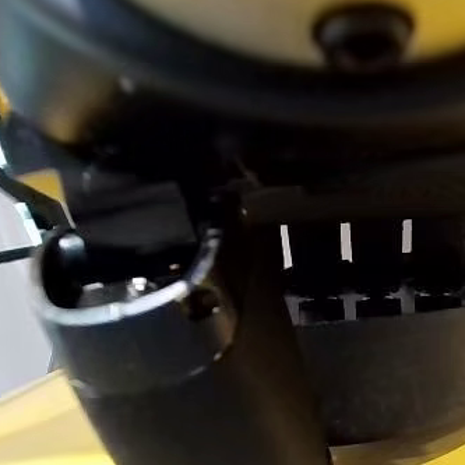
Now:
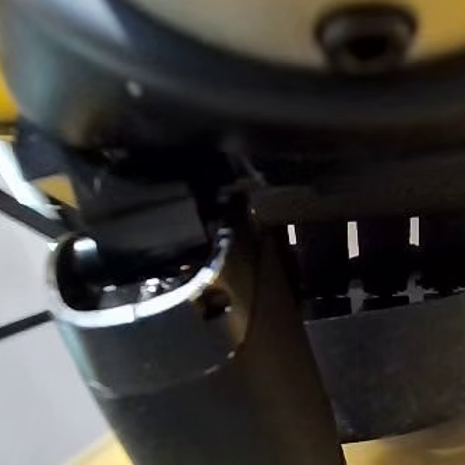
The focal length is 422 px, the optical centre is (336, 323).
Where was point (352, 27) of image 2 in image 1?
on the gripper
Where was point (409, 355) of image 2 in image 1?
moved
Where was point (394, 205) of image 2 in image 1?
on the gripper
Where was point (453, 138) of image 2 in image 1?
on the gripper
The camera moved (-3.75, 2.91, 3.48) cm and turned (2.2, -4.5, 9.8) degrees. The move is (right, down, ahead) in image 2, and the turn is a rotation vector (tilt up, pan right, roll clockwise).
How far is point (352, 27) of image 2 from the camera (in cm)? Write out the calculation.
In image 1: it moves with the camera, so can't triangulate
Depth by eye: about 4.1 cm
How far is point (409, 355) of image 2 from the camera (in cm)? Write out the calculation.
In image 1: it moved, so can't triangulate
Depth by eye: about 10.3 cm
